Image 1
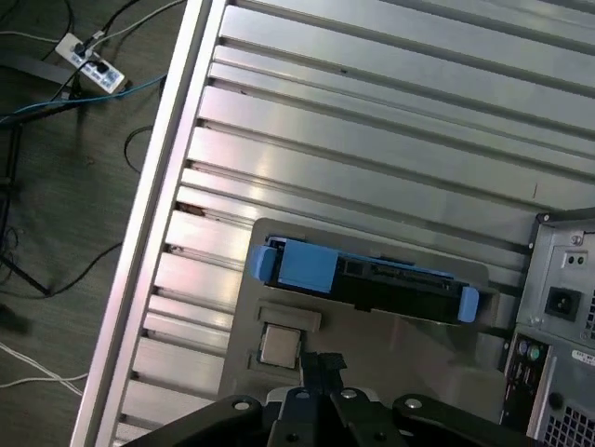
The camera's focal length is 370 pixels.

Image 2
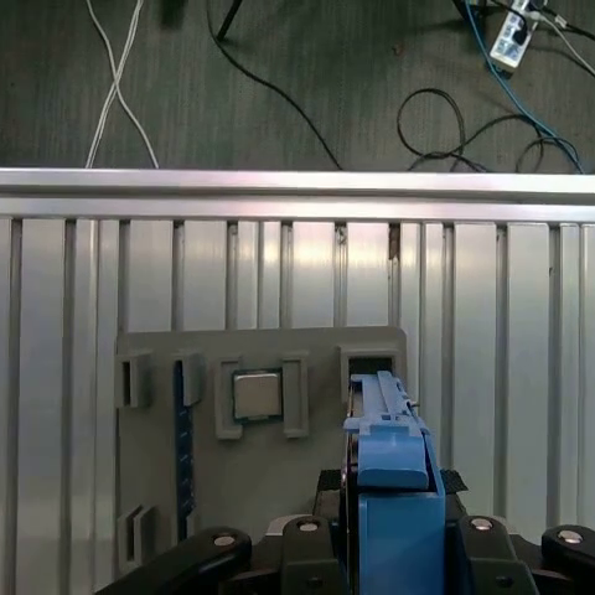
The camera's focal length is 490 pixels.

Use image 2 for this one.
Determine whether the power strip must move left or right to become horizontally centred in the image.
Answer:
Left.
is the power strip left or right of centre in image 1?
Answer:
Left.
